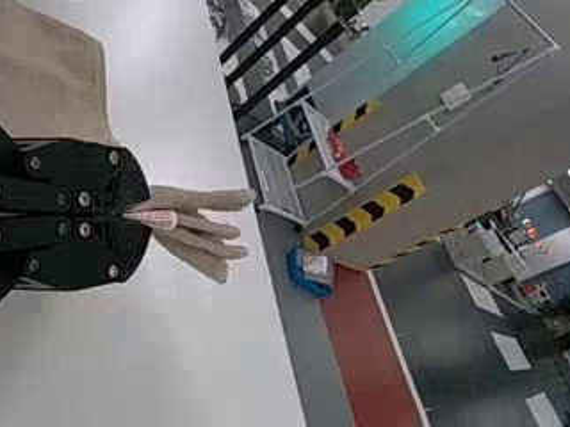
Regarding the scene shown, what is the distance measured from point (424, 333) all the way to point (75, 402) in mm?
3621

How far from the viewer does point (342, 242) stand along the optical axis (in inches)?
95.45

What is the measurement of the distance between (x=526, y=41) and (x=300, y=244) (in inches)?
63.24

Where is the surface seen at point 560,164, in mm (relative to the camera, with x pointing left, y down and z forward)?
(-1589, -283, 2225)

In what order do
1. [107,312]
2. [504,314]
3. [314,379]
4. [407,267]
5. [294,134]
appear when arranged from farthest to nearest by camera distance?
1. [504,314]
2. [407,267]
3. [294,134]
4. [314,379]
5. [107,312]

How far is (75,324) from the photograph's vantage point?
0.291 m

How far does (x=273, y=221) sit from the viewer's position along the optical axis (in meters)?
2.296

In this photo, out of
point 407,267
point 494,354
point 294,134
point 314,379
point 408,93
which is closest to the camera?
point 314,379

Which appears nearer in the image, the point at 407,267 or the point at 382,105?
the point at 382,105

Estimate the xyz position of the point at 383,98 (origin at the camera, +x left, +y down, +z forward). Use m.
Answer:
(-0.603, -0.702, 2.360)

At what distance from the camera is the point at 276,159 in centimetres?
254.4

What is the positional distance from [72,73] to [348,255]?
2.334 metres

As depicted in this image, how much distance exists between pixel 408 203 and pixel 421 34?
1.033 meters

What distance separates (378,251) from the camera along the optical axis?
267.5cm

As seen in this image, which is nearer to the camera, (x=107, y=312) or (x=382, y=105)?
(x=107, y=312)

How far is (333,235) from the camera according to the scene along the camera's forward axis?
2.348 meters

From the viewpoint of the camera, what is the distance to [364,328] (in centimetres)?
259.2

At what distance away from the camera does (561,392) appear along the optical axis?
314.20 inches

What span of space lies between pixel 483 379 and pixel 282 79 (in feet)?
12.616

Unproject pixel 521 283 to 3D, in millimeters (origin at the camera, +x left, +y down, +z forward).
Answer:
(-7330, 2186, 11999)

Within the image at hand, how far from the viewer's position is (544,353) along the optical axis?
29.333 feet

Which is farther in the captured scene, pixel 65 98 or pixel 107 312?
pixel 65 98

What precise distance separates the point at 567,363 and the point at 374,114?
1255.2 cm
